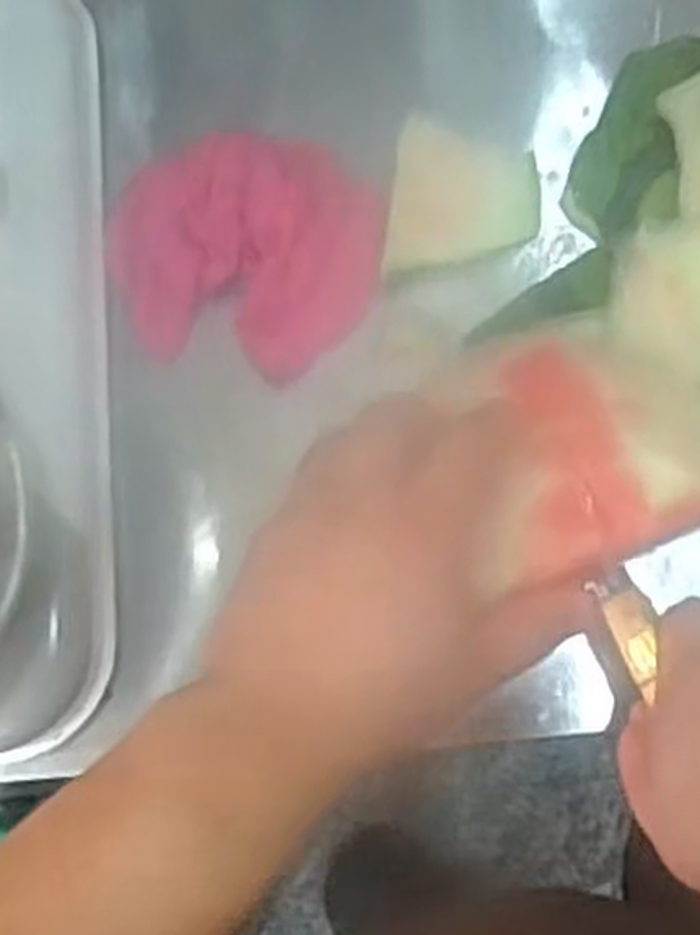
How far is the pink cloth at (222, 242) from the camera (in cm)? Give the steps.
Edge pixels: (108, 257), (379, 257)
Real size ~ 13.6 cm
Apparent size = 379 - 108 = 271 px
Focal length ~ 1220 px
Depth = focal length * real size / apparent size = 1220 * 13.6 / 271 = 61.2 cm
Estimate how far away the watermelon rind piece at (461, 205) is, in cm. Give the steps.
Edge pixels: (418, 113), (418, 271)
Real size ~ 8.0 cm
Apparent size = 271 - 113 = 158 px
Depth = focal length * real size / apparent size = 1220 * 8.0 / 158 = 61.8 cm
